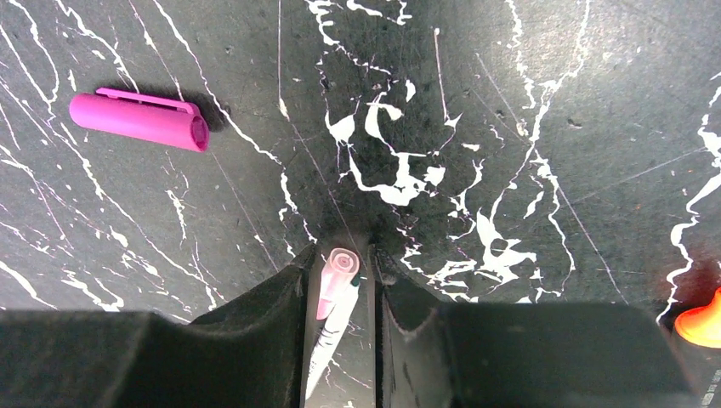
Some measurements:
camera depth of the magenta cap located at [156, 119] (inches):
4
